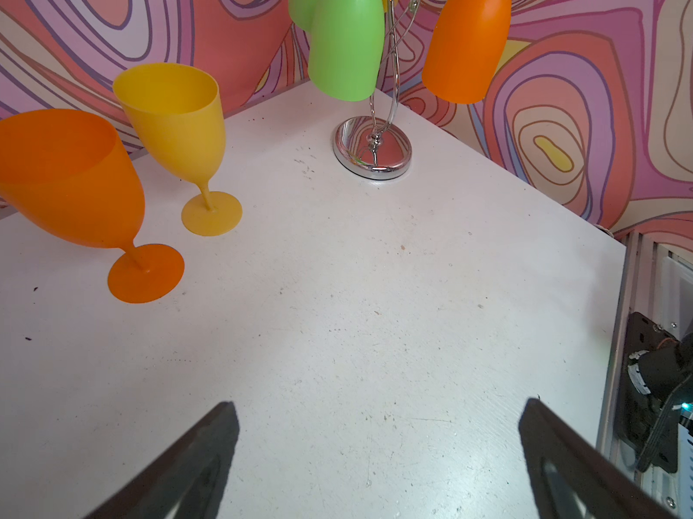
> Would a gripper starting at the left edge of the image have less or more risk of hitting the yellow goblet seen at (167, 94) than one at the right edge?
More.
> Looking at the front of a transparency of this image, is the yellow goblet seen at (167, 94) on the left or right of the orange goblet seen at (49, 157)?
Right.
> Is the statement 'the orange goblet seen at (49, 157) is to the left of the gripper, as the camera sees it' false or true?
True.
